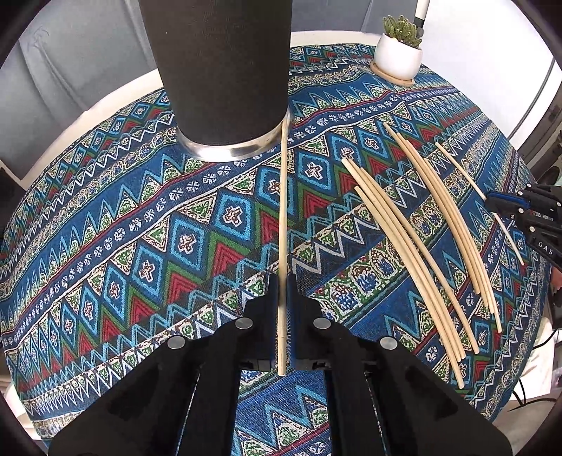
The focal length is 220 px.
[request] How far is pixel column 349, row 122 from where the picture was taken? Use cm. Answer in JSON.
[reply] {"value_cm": 19.5}
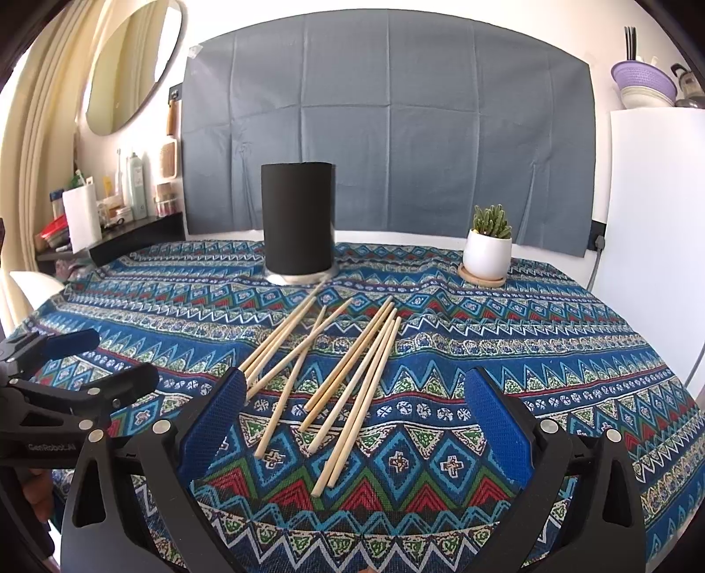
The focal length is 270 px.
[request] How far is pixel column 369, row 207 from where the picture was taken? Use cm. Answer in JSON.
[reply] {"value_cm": 61.2}
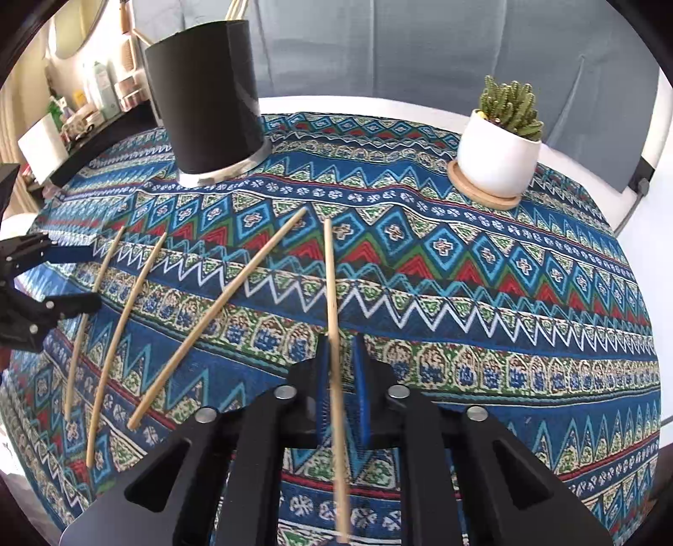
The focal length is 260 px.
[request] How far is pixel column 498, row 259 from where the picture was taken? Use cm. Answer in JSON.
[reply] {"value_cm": 16.6}
